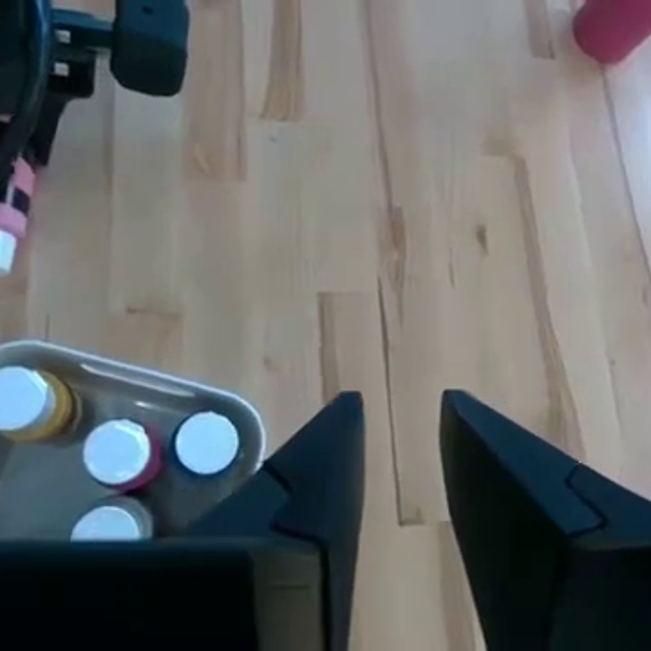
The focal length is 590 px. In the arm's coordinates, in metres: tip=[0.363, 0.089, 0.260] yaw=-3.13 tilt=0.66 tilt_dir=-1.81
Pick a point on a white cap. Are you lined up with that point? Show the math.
White cap: at (207, 442)
Going straight down, the gripper lands at: (293, 469)
Gap right in the image ≈ -0.047 m
Gap up in the image ≈ 0.009 m
Image right, in the arm's axes = (cos(yaw), sin(yaw)) = (cos(-3.13), sin(-3.13)) = (-1.000, -0.012)
Image up, in the arm's axes = (-sin(yaw), cos(yaw)) = (0.012, -1.000)
Move = gap right × image right + gap up × image up = -0.047 × (-1.000, -0.012) + 0.009 × (0.012, -1.000) = (0.047, -0.008) m
New position = tip + move = (0.363, 0.089) + (0.047, -0.008) = (0.410, 0.081) m
Distance to move = √(0.047² + (-0.008)²) = 0.048 m
Lined up (within 0.02 m)? 0.048 ≥ 0.02, so no
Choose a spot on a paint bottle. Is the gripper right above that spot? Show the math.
Paint bottle: at (26, 404)
Going straight down, the gripper lands at: (293, 469)
Gap right in the image ≈ -0.122 m
Gap up in the image ≈ 0.022 m
Image right, in the arm's axes = (cos(yaw), sin(yaw)) = (cos(-3.13), sin(-3.13)) = (-1.000, -0.012)
Image up, in the arm's axes = (-sin(yaw), cos(yaw)) = (0.012, -1.000)
Move = gap right × image right + gap up × image up = -0.122 × (-1.000, -0.012) + 0.022 × (0.012, -1.000) = (0.122, -0.021) m
New position = tip + move = (0.363, 0.089) + (0.122, -0.021) = (0.485, 0.068) m
Distance to move = √(0.122² + (-0.021)²) = 0.124 m
Lined up (within 0.02 m)? 0.124 ≥ 0.02, so no
